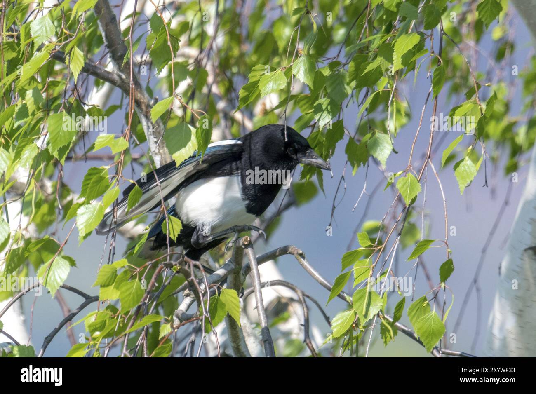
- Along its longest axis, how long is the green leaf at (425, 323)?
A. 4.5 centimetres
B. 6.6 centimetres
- A
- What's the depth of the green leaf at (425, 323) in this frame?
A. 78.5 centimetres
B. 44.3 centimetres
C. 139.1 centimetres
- A
